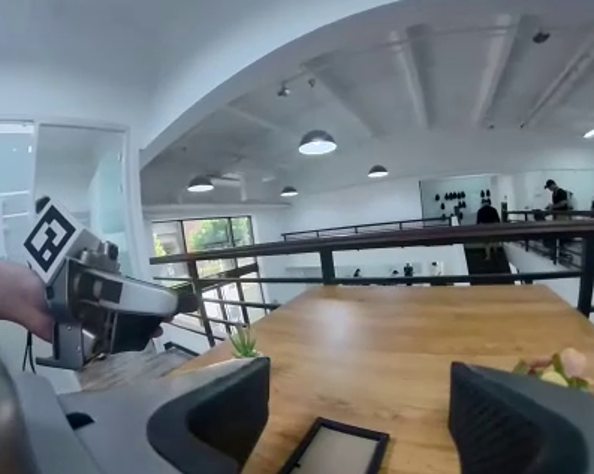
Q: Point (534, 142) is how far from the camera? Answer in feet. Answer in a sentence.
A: Point (534, 142) sits about 10.6 feet away.
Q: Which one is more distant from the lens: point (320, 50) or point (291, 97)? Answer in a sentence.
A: The more distant is point (291, 97).
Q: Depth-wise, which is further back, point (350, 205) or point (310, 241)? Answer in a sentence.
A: I think point (350, 205).
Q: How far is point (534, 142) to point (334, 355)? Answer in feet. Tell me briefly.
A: Looks like 21.0 feet.
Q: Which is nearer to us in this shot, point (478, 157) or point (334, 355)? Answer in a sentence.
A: That would be point (334, 355).
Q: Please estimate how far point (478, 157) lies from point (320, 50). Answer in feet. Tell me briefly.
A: approx 16.7 feet
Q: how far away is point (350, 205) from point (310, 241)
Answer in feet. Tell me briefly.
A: Around 17.2 feet.
